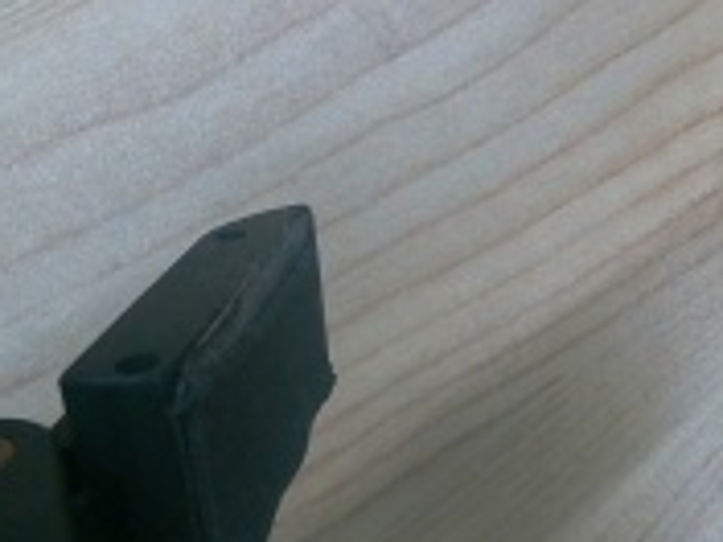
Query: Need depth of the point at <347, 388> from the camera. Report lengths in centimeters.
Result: It's 13.3 cm away.
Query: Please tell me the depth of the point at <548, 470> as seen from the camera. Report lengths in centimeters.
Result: Estimated at 12.9 cm.
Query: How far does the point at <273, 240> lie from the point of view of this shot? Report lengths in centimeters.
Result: About 9.9 cm.
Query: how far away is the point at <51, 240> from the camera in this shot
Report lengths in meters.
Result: Estimated at 0.138 m.
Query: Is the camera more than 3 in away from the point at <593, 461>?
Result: Yes
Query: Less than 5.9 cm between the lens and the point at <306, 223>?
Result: No
